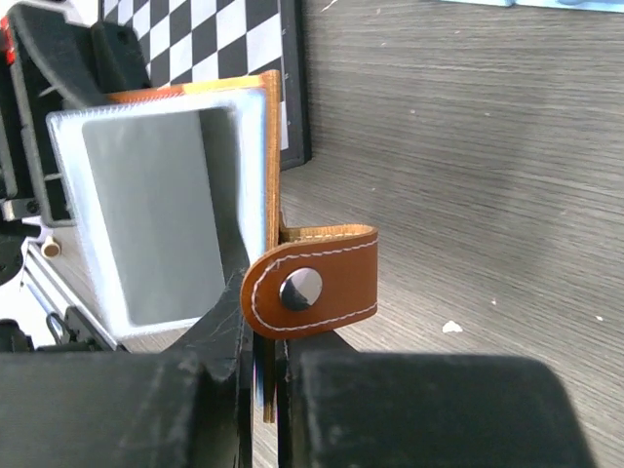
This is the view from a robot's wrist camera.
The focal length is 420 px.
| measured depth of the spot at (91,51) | 200 mm |
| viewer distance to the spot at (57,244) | 596 mm |
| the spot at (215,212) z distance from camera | 138 mm |
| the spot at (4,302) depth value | 667 mm |
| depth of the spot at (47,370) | 32 mm |
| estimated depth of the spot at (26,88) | 179 mm |
